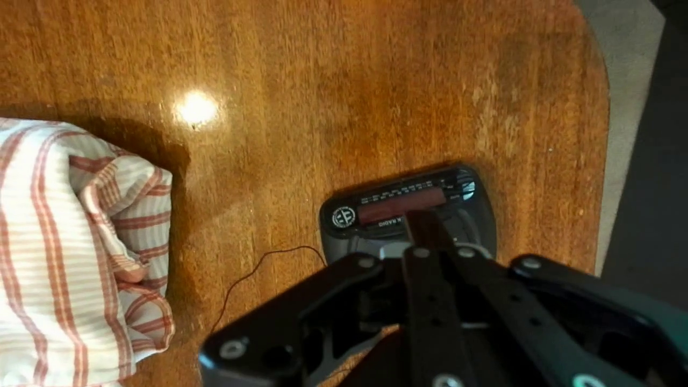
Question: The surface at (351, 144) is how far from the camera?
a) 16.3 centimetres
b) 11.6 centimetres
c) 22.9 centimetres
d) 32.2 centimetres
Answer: d) 32.2 centimetres

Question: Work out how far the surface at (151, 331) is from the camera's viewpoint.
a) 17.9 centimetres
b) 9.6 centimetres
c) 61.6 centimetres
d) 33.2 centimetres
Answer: d) 33.2 centimetres

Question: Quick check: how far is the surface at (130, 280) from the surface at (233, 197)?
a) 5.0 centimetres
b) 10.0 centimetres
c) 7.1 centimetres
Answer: b) 10.0 centimetres

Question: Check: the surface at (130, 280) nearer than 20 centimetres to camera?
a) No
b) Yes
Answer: a) No

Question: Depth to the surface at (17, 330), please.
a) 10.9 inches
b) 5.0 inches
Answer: a) 10.9 inches

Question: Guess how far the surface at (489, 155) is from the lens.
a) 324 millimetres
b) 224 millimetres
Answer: a) 324 millimetres

